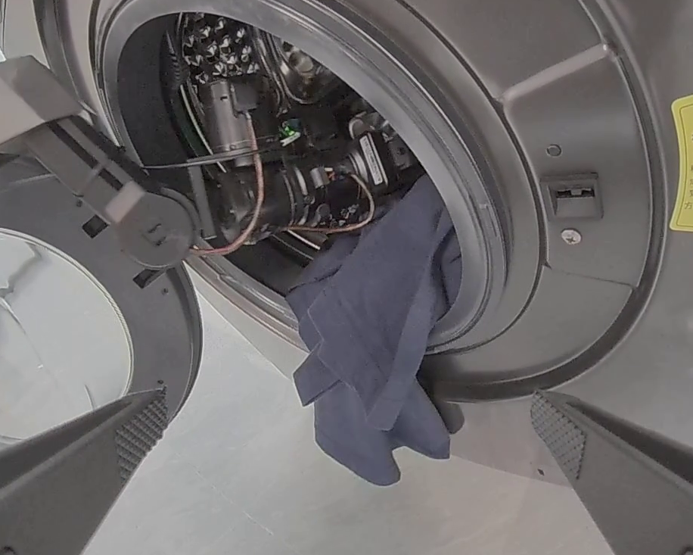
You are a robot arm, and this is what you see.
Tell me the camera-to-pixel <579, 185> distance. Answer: 126 millimeters
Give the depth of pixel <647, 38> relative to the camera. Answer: 73 millimeters
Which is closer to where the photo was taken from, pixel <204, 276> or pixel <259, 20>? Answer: pixel <259, 20>
